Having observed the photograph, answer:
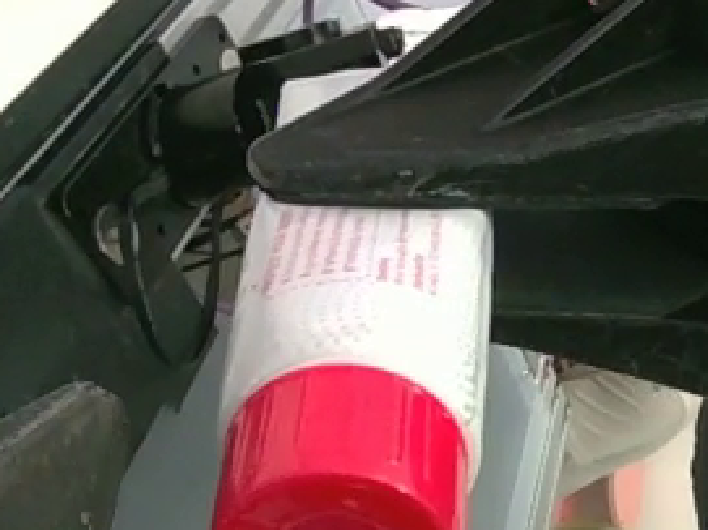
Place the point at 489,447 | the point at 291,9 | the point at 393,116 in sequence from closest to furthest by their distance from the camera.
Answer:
1. the point at 393,116
2. the point at 291,9
3. the point at 489,447

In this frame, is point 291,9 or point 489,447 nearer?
point 291,9

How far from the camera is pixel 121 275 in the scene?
56.8 cm

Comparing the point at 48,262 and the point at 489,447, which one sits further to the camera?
the point at 489,447

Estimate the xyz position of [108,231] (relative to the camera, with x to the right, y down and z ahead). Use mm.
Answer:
(-119, -16, 566)

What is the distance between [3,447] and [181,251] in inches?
19.71

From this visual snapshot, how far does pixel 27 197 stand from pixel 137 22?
0.15m

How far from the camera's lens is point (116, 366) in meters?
0.56

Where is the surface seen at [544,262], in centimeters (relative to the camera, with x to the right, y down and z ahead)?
(3.2, 0.0, 18.9)

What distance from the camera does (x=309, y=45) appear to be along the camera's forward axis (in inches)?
20.94

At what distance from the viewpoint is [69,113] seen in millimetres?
568

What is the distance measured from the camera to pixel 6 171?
1.715 feet

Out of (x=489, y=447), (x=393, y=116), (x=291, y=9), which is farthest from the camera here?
(x=489, y=447)

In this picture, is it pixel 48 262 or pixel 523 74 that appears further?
pixel 48 262

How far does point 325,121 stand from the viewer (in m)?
0.19

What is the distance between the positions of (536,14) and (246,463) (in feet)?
0.36

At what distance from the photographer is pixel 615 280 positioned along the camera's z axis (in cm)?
18.7

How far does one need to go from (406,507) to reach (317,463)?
1.0cm

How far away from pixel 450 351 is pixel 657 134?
2.01 inches

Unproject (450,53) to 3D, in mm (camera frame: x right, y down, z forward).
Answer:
(17, -36, 195)

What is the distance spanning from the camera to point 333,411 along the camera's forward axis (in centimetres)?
11.9

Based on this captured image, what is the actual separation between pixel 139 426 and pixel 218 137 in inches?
5.91

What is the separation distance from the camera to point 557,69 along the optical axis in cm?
18.0
